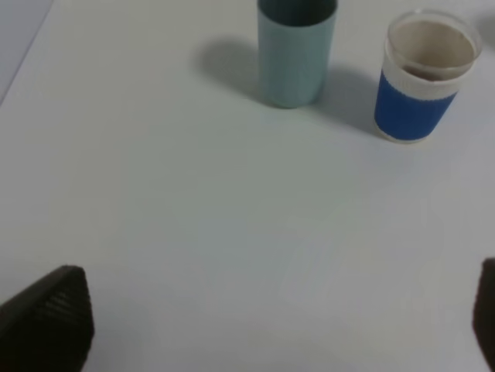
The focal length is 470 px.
A horizontal scan of the image sees the teal cup at (292,46) before the blue cup at (431,46). At which edge, left or right, does the scan finish? -> right
In the camera image, which one lacks the other on its left side: the blue cup at (431,46) or the teal cup at (292,46)? -> the teal cup
